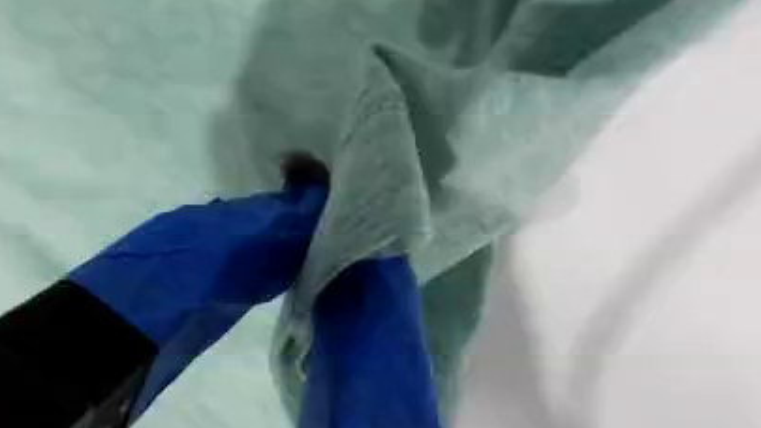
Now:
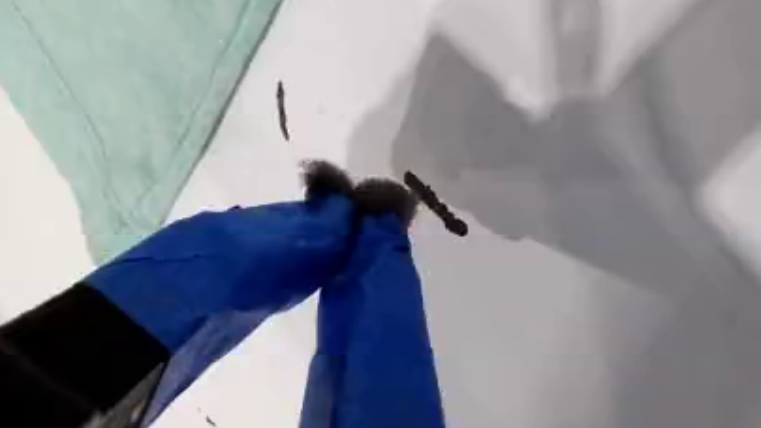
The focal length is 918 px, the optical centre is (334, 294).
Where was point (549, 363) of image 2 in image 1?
out of view
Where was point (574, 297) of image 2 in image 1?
out of view
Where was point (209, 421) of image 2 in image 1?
out of view
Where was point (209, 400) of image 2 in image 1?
out of view
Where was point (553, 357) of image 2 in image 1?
out of view
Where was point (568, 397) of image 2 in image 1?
out of view
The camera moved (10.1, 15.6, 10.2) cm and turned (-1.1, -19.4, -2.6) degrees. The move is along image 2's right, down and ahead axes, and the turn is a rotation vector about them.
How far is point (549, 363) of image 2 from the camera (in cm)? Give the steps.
Match in image 1: out of view, so can't triangulate
Estimated depth ≈ 18.5 cm
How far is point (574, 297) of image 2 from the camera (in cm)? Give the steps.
Match in image 1: out of view, so can't triangulate
Estimated depth ≈ 17.8 cm
